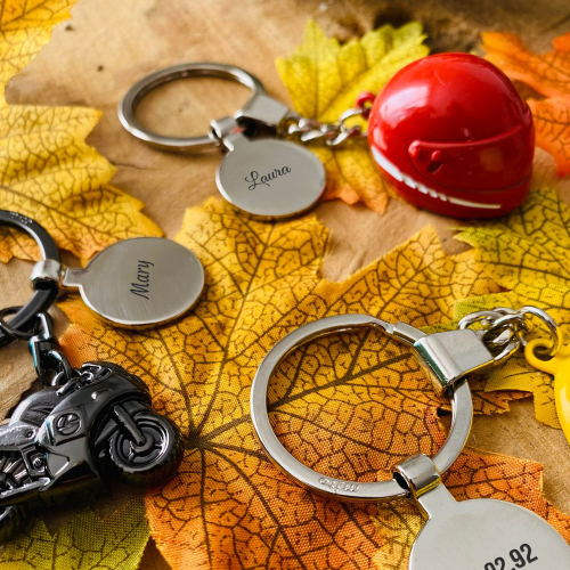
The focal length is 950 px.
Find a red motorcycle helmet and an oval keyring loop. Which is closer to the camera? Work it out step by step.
Red motorcycle helmet: at (454, 137), depth ~ 18.8 cm
Oval keyring loop: at (320, 479), depth ~ 15.7 cm
Compare the depths: 15.7 < 18.8
Answer: oval keyring loop
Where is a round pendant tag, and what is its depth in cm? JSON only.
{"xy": [139, 282], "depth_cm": 18.6}
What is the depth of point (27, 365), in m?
0.177
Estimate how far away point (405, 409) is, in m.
0.168
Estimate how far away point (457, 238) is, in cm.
19.4
